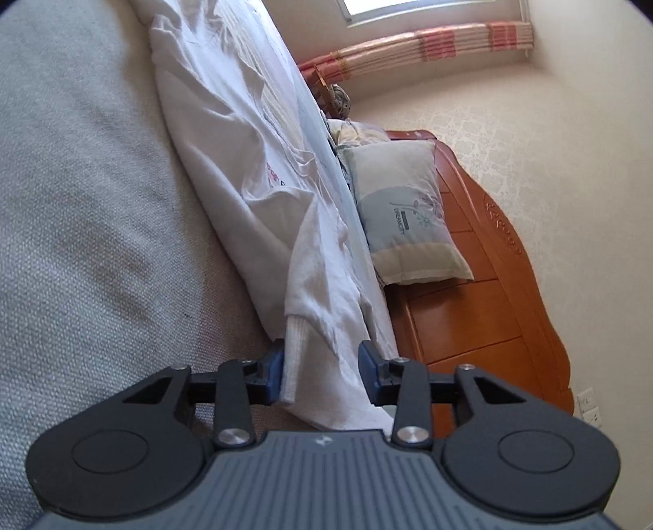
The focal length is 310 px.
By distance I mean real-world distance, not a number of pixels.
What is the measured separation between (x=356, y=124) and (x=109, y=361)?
1.77 metres

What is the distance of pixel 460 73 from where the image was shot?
209.6 centimetres

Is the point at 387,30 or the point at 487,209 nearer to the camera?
the point at 487,209

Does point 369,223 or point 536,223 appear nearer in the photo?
point 369,223

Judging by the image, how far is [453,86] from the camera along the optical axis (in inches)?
79.47

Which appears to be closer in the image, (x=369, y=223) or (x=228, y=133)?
(x=228, y=133)

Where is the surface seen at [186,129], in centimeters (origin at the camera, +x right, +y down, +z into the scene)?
(-7.4, -8.0, 14.0)

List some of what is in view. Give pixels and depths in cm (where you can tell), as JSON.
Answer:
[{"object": "ribbed cuff", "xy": [296, 351]}, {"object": "wooden headboard", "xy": [490, 294], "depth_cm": 104.1}]

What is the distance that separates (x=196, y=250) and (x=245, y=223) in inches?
1.27

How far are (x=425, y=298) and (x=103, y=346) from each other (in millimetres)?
1103

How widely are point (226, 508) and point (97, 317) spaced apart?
0.231 feet

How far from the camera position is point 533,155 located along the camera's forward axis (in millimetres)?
1408

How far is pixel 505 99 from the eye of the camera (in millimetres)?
1731

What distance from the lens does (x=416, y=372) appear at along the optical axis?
0.09 meters

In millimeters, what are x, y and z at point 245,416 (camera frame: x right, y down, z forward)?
(-19, 34, 66)

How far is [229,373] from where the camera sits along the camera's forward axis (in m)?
0.09

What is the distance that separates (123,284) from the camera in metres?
0.09

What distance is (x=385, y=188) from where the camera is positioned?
1082mm
